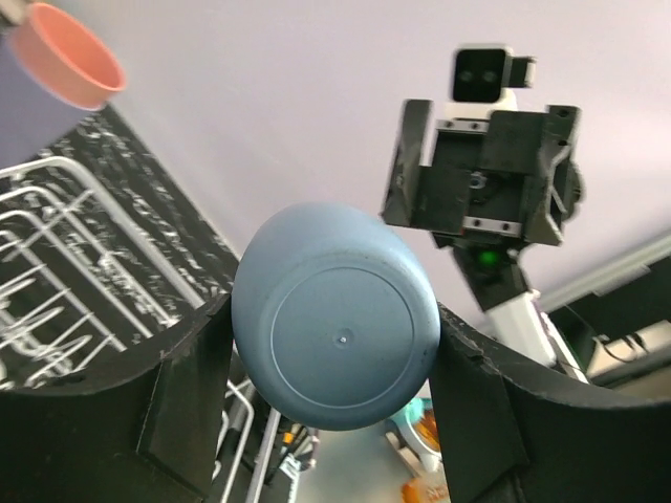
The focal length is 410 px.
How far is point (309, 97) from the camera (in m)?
0.712
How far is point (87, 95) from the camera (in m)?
0.367
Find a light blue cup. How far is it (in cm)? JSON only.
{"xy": [337, 320], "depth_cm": 10.4}
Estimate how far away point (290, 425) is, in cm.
57.4
